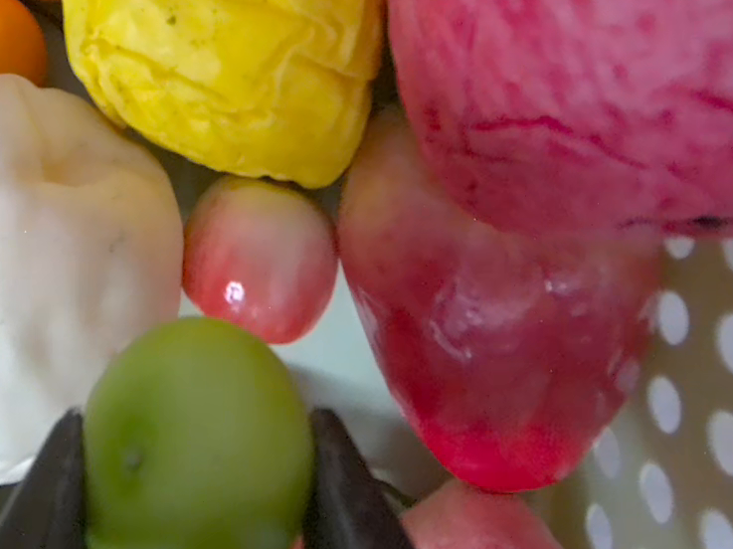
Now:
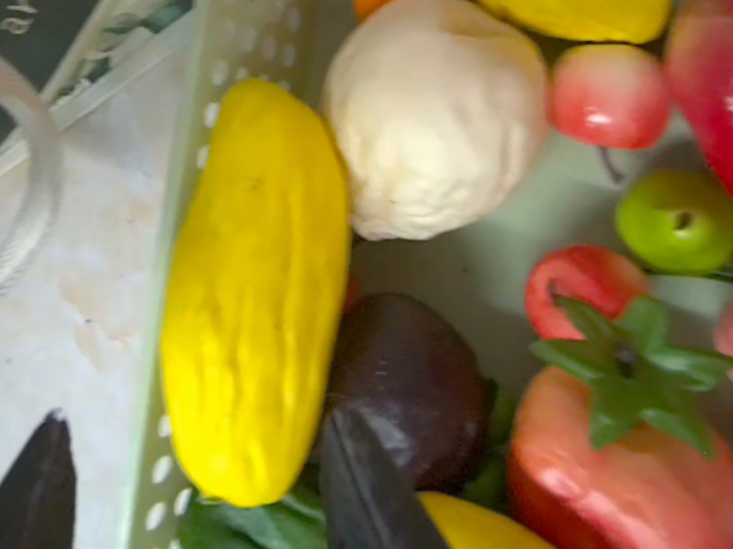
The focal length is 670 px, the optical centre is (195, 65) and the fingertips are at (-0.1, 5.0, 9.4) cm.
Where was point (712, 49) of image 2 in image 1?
[407, 235]
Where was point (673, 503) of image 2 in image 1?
out of view
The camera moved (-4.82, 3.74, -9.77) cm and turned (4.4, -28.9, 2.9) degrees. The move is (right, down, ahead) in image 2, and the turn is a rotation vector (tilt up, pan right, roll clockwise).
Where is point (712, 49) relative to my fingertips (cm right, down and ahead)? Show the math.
Same point in image 1: (407, 235)
Lens distortion: small
Corrected for the turn = (407, 235) rotated by (-4.4, 28.9, -2.9) degrees = (932, 345)
Shift in y = 345 - 49 = 296 px
Pixels from centre = 345 - 65 = 280 px
Depth = (focal length * move down - pixels from centre * move ahead) / shift = (670 * 3.74 - 280 * (-9.77)) / 296 = (2505.8 - (-2735.6)) / 296 = 5241.4 / 296 = 17.7 cm
Right of the camera = (x - centre x) * depth / focal length = (712 - 195) * 17.7 / 670 = 13.7 cm
Down from the camera = (y - centre y) * depth / focal length = (49 - 65) * 17.7 / 670 = -0.4 cm
Offset = (right, down, depth) - fingertips = (13.7, -0.4, 17.7) - (-0.1, 5.0, 9.4) = (13.8, -5.4, 8.3) cm
Would closing now pinch that exact spot? no
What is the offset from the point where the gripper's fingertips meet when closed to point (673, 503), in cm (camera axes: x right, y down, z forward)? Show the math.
Same point in image 1: out of view, so can't triangulate
Depth by eye: about 17.0 cm
Right of the camera: about 12.2 cm
Down from the camera: about 10.5 cm
Offset = (right, down, depth) - fingertips = (12.2, 10.5, 17.0) - (-0.1, 5.0, 9.4) = (12.3, 5.5, 7.6) cm
Would closing now pinch that exact spot? no
